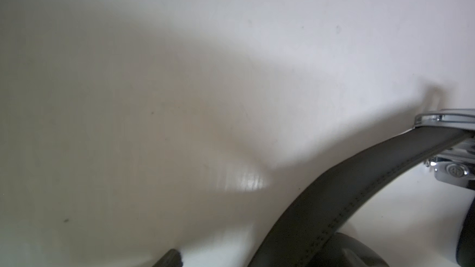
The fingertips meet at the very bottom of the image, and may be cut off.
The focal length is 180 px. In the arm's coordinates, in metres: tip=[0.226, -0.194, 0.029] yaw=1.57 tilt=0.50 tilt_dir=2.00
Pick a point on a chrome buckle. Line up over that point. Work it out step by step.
Chrome buckle: at (461, 171)
Spot straight below the gripper: (246, 236)
Gap right in the image ≈ 0.174 m
Gap up in the image ≈ 0.022 m
Image right, in the arm's axes = (cos(yaw), sin(yaw)) = (cos(1.57), sin(1.57)) = (0.001, 1.000)
Image up, in the arm's axes = (-sin(yaw), cos(yaw)) = (-1.000, 0.001)
Move = gap right × image right + gap up × image up = 0.174 × (0.001, 1.000) + 0.022 × (-1.000, 0.001) = (-0.022, 0.174) m
New position = tip + move = (0.226, -0.194) + (-0.022, 0.174) = (0.204, -0.020) m
Length of the move = √((-0.022)² + 0.174²) = 0.175 m
Already lined up (within 0.02 m)? 0.175 ≥ 0.02, so no
